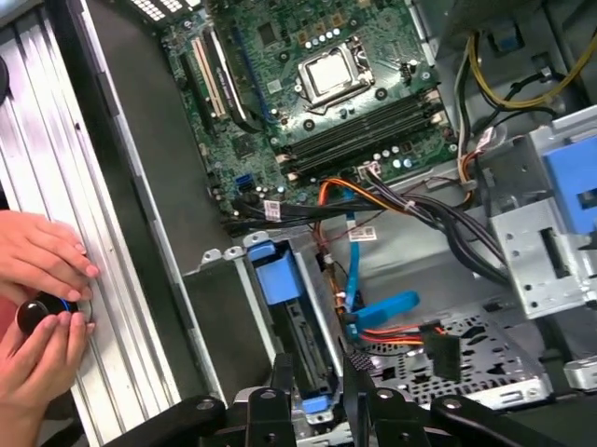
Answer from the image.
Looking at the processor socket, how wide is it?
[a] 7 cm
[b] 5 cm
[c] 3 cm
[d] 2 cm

[a] 7 cm

